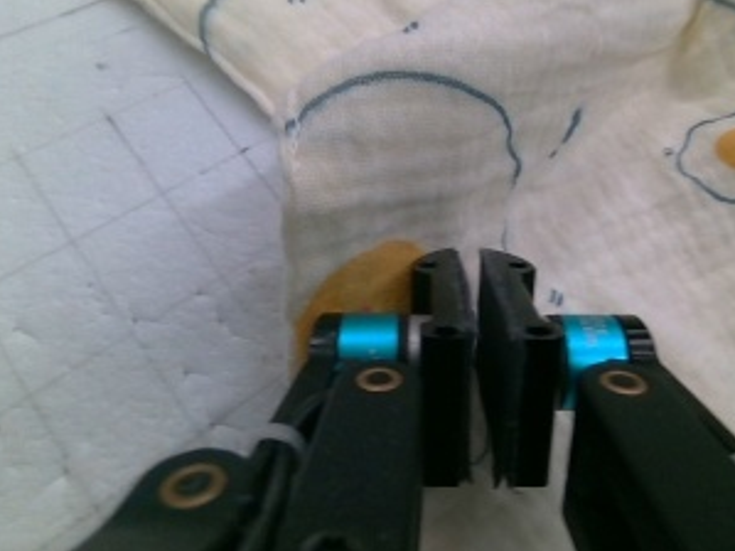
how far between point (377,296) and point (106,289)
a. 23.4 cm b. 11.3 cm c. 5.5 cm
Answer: c
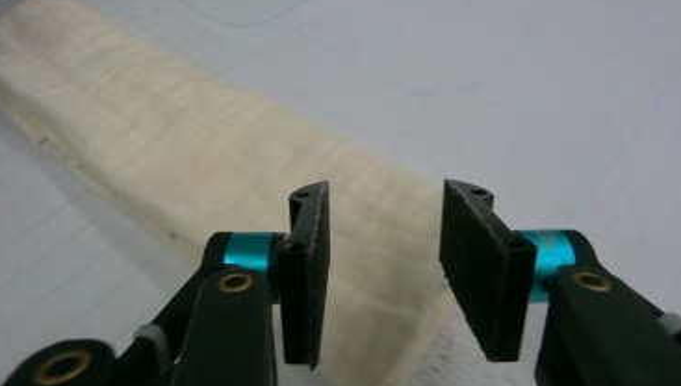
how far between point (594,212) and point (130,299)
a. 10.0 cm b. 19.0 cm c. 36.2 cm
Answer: b
